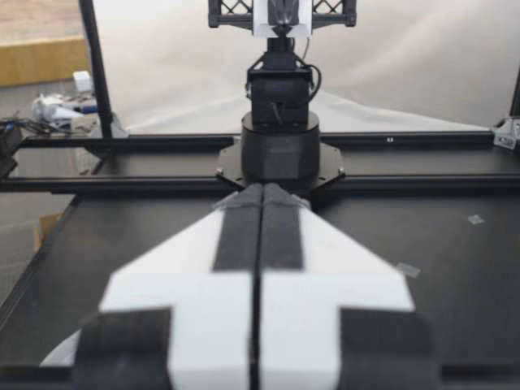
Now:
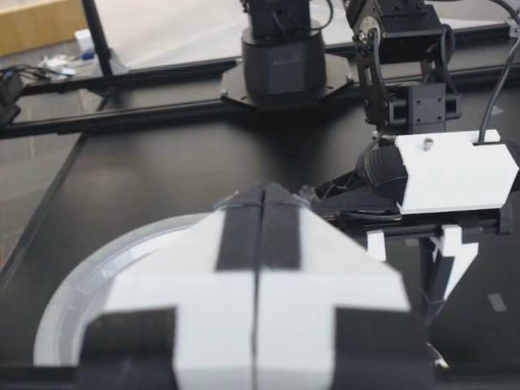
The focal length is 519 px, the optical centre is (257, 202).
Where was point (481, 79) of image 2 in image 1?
[464, 185]
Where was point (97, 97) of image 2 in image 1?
[94, 157]
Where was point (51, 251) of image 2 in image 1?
[34, 321]
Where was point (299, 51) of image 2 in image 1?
[296, 142]
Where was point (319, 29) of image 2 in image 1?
[317, 125]
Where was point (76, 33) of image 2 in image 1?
[75, 74]
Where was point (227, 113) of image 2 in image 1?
[221, 191]
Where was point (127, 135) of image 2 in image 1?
[121, 202]
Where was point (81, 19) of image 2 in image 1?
[83, 62]
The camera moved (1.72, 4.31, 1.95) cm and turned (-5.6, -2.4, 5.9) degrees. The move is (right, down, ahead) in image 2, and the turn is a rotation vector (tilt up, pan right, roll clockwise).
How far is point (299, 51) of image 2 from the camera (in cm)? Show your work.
Same point in image 1: (296, 142)
Lens distortion: small
Without the rotation = (296, 142) rotated by (5.6, 2.4, -5.9) degrees = (310, 85)
Shift in y = 85 − 51 = 34 px
Pixels from centre = 85 − 202 = -117 px
Depth = (focal length × move down − pixels from centre × move ahead) ÷ shift = (519 × 4.31 − (-117) × 1.95) ÷ 34 = (2236.89 − (-228.15)) ÷ 34 = 2465.04 ÷ 34 = 72.5 cm
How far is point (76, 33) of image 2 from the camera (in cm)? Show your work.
Same point in image 1: (75, 74)
Lens distortion: small
Without the rotation = (75, 74) rotated by (5.6, 2.4, -5.9) degrees = (80, 40)
Shift in y = 40 − 33 = 7 px, too small to triangulate
Depth by eye ≈ 357.5 cm
